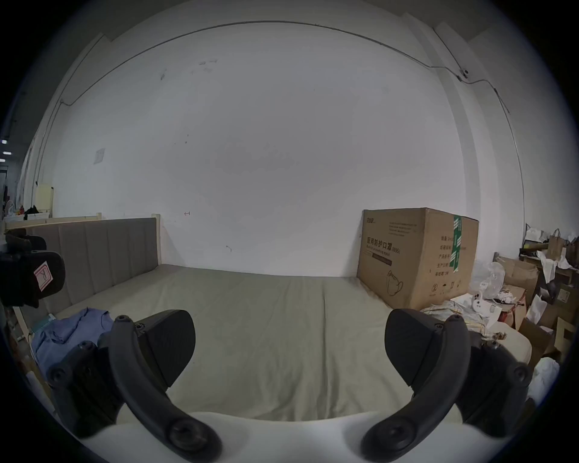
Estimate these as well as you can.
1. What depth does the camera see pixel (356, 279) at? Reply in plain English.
The z-distance from the camera to pixel (356, 279) is 112.2 centimetres.
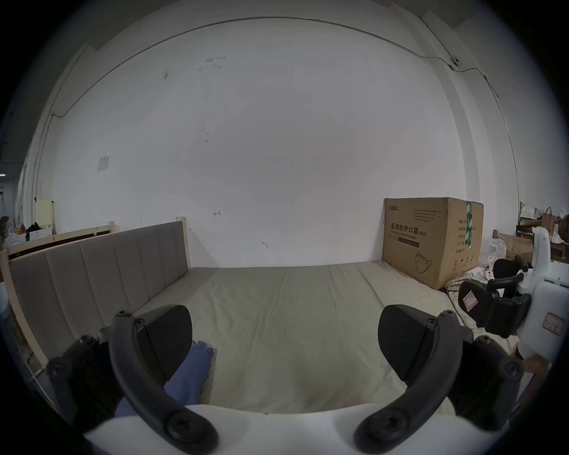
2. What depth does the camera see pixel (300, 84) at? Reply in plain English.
The z-distance from the camera to pixel (300, 84) is 100.4 centimetres.
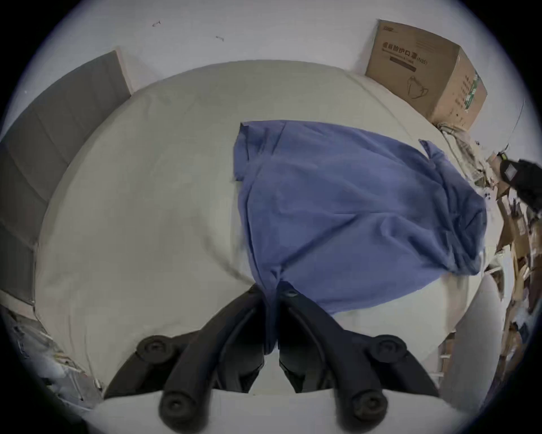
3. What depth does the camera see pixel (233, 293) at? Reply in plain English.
The z-distance from the camera to pixel (233, 293) is 12.3 centimetres.
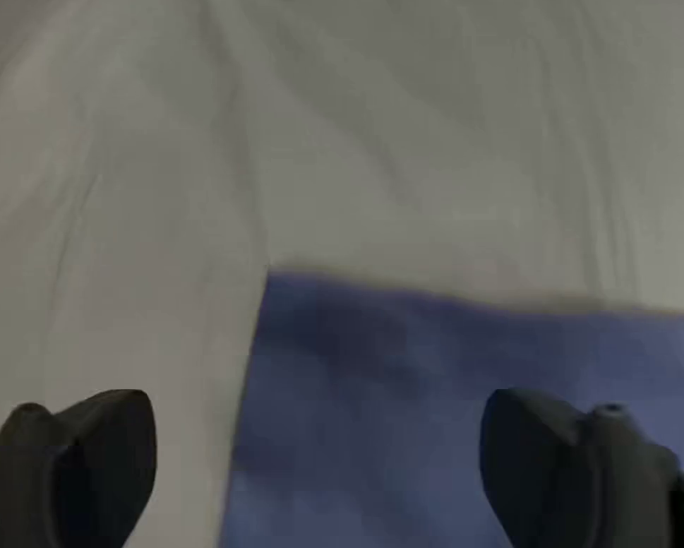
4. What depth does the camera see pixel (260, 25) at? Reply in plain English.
The z-distance from the camera to pixel (260, 25) is 20.2 centimetres.
